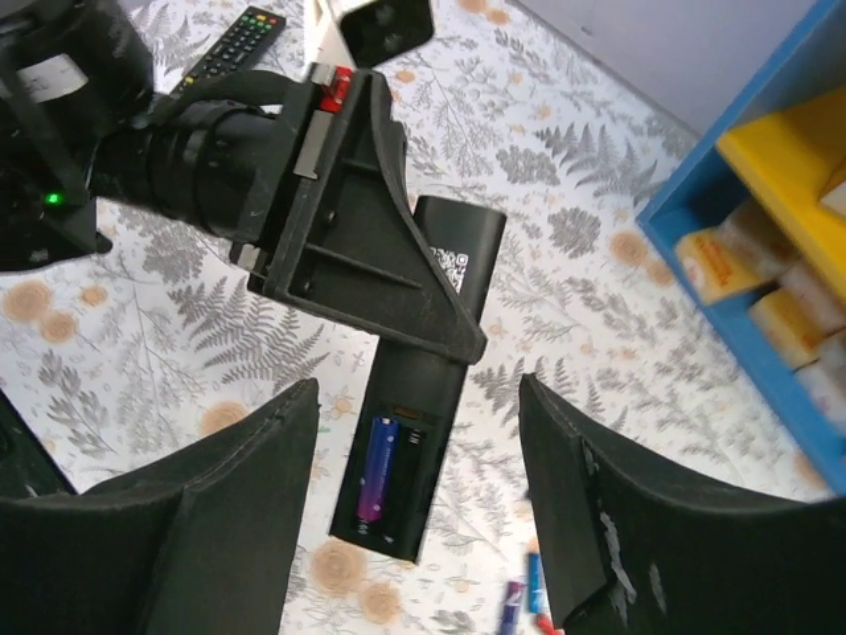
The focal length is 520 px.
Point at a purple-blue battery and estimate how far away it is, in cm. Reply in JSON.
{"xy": [384, 435], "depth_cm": 20.7}
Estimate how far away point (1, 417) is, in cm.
42.1
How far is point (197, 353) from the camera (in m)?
0.452
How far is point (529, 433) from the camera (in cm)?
13.4
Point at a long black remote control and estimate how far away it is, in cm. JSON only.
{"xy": [257, 29], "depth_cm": 58.3}
